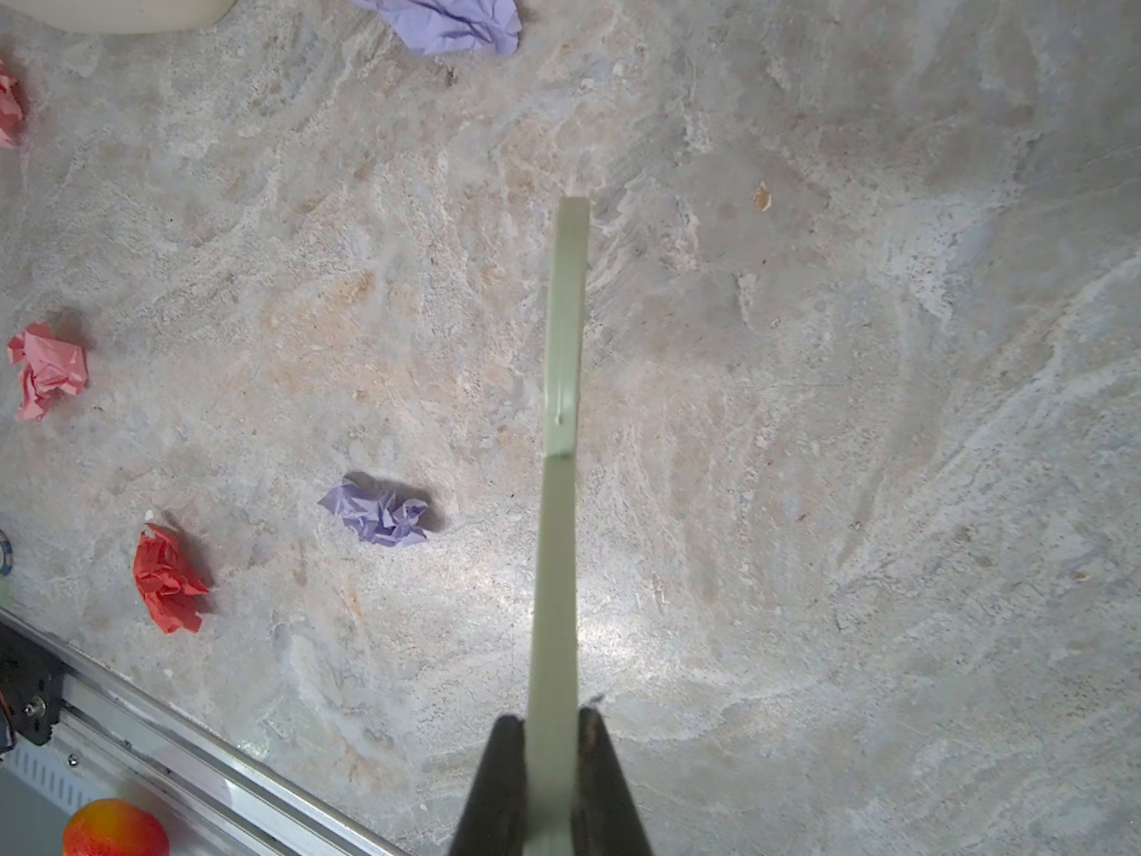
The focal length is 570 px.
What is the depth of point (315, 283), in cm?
35.5
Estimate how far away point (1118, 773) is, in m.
0.24
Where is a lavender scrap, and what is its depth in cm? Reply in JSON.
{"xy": [443, 11], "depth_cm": 30.1}
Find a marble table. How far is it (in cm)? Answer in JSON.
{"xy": [984, 401], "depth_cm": 24.6}
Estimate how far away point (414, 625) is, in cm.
35.2
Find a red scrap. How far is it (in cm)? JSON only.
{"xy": [169, 579], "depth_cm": 38.6}
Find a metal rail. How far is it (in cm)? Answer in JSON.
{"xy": [169, 747], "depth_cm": 43.0}
